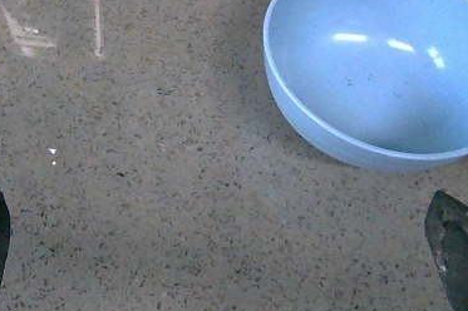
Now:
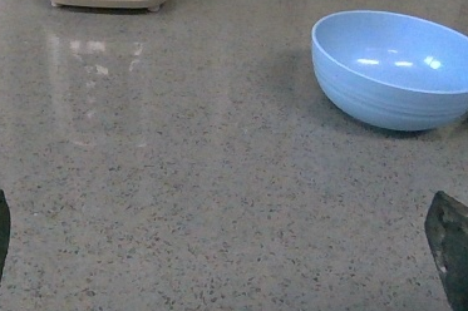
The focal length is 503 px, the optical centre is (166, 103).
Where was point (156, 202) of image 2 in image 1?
[20, 280]
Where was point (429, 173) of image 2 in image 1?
[389, 232]
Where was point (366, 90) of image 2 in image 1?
[319, 132]
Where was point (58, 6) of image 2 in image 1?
out of view
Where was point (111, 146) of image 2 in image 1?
out of view
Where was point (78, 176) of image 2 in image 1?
out of view
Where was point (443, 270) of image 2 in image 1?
on the gripper
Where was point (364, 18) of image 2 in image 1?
out of view
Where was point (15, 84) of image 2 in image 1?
out of view
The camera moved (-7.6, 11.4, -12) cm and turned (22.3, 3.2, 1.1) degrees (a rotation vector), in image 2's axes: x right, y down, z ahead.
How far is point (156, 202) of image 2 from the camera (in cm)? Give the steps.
In image 1: (20, 280)
Lens distortion: small
Corrected for the turn = (20, 280) rotated by (-22.3, -3.2, -1.1) degrees = (-49, 563)
Shift in y = 563 - 202 = 361 px
Pixels from centre = 563 - 103 = 460 px
Depth = (focal length * move down - pixels from centre * move ahead) / shift = (503 * 11.4 - 460 * (-12)) / 361 = (5734.2 - (-5520)) / 361 = 11254.2 / 361 = 31.2 cm
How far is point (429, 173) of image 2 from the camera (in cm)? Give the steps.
In image 1: (389, 232)
Lens distortion: small
Corrected for the turn = (389, 232) rotated by (-22.3, -3.2, -1.1) degrees = (402, 465)
Shift in y = 465 - 173 = 292 px
Pixels from centre = 465 - 103 = 362 px
Depth = (focal length * move down - pixels from centre * move ahead) / shift = (503 * 11.4 - 362 * (-12)) / 292 = (5734.2 - (-4344)) / 292 = 10078.2 / 292 = 34.5 cm
